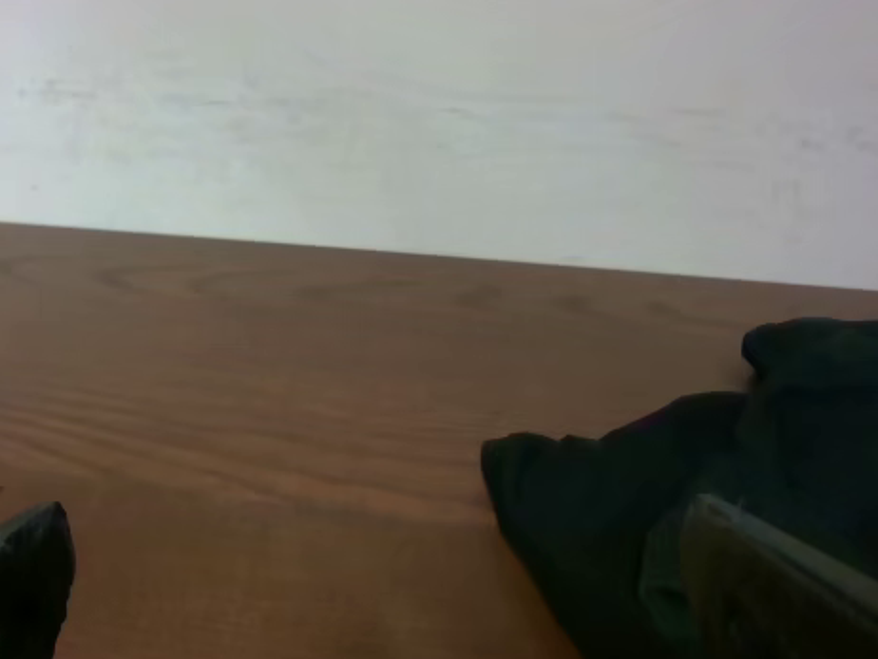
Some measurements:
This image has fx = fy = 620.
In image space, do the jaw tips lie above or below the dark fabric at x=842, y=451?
below
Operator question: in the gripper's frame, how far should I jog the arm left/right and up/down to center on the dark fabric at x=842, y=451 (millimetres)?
230 millimetres right; 110 millimetres down
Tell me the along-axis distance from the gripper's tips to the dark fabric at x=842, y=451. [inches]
6.9 inches
